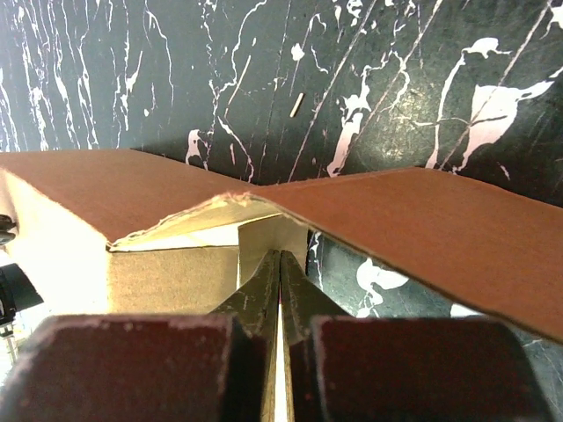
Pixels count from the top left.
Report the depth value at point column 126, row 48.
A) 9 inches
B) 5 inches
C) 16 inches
A
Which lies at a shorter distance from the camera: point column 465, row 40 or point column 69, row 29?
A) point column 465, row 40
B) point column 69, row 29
A
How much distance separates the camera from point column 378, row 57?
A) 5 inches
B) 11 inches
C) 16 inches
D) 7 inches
A
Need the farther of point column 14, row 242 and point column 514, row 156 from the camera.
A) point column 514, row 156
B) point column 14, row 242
B
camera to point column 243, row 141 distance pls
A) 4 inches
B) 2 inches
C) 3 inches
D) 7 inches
D
